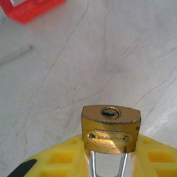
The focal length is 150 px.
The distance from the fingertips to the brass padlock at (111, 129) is 1.2in.
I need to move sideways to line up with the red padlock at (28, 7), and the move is 2.4in left.
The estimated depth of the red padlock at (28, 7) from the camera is 4.3in.
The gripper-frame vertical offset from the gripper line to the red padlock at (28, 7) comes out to 3.2in up.
